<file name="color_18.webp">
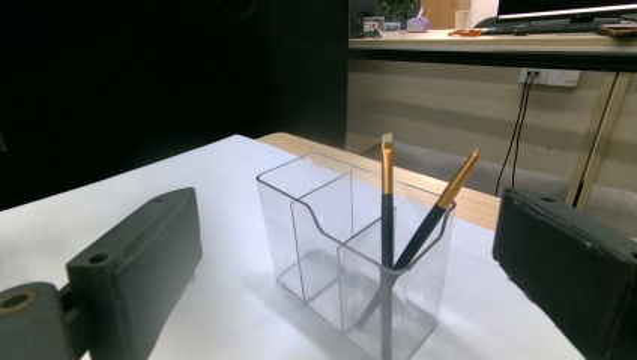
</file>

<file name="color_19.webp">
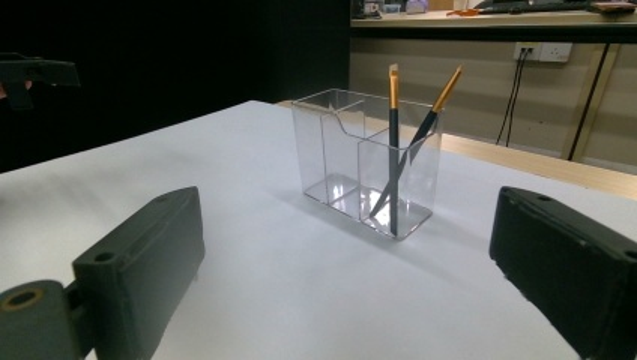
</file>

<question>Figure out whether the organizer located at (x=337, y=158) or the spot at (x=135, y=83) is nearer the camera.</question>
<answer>the organizer located at (x=337, y=158)</answer>
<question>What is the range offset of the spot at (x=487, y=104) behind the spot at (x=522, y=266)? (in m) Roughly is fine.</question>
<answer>roughly 1.3 m</answer>
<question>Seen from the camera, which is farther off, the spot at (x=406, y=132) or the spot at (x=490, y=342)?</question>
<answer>the spot at (x=406, y=132)</answer>
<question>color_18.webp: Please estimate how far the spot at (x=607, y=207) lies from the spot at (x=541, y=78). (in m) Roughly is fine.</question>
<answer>roughly 0.6 m</answer>
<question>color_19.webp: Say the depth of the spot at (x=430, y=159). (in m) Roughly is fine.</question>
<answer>roughly 0.3 m</answer>
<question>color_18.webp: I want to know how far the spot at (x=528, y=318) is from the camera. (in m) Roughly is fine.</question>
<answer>roughly 0.2 m</answer>
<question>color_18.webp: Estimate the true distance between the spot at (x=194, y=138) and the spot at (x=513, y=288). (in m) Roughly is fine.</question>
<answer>roughly 1.4 m</answer>
